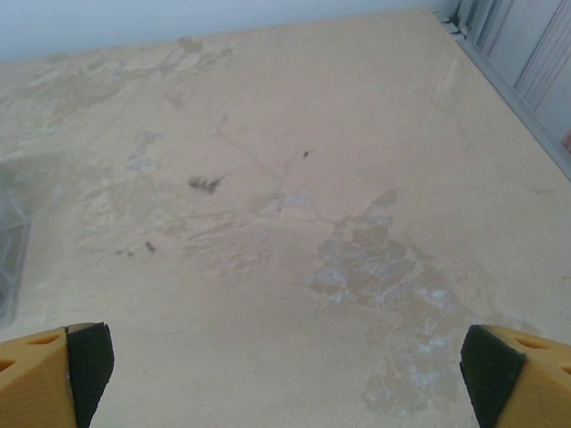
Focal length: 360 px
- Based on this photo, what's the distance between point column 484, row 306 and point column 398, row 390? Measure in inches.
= 3.4
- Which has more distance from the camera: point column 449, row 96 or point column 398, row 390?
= point column 449, row 96
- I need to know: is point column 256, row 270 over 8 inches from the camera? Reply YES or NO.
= YES
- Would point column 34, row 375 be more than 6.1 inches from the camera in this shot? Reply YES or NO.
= NO
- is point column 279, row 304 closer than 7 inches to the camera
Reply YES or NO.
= NO
